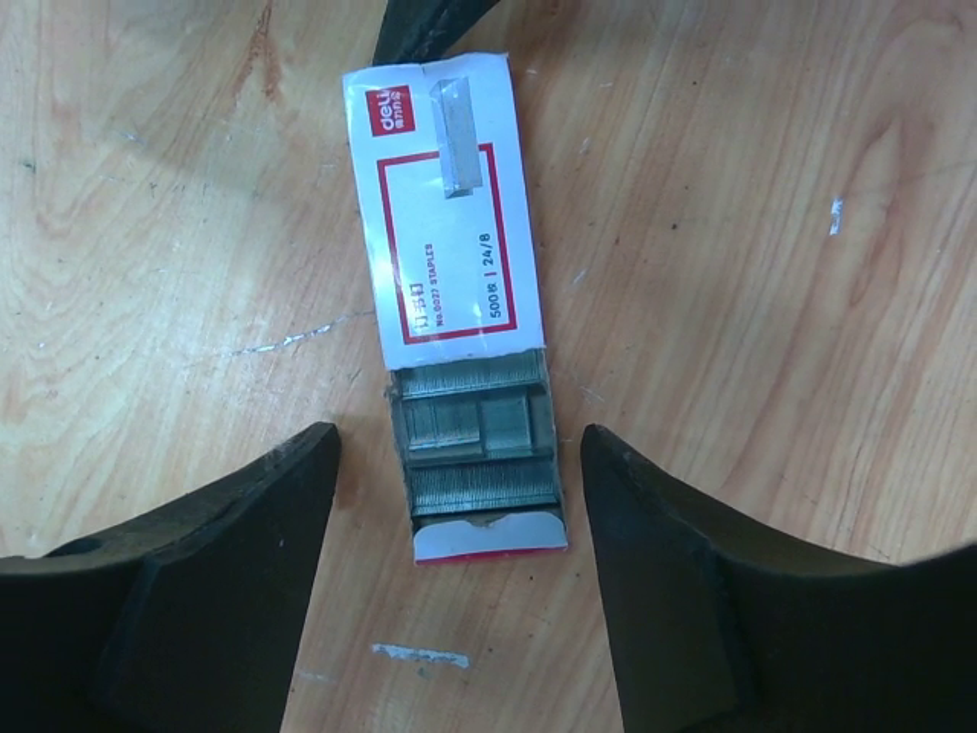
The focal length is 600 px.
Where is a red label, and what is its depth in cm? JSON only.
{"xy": [391, 113], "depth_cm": 13.6}
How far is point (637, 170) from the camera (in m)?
0.149
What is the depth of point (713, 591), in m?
0.067
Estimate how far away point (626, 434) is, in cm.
15.4
